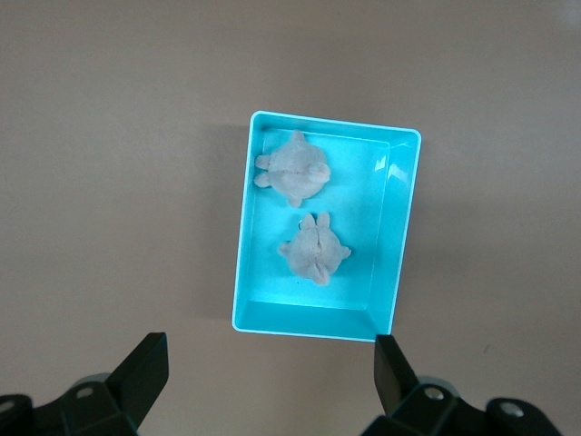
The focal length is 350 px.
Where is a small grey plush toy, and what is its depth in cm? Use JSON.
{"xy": [315, 253], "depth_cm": 55.0}
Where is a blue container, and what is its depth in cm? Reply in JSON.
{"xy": [372, 159], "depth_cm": 60.1}
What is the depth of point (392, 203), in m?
0.57
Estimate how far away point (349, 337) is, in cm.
54.1
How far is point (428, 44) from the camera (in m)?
0.58
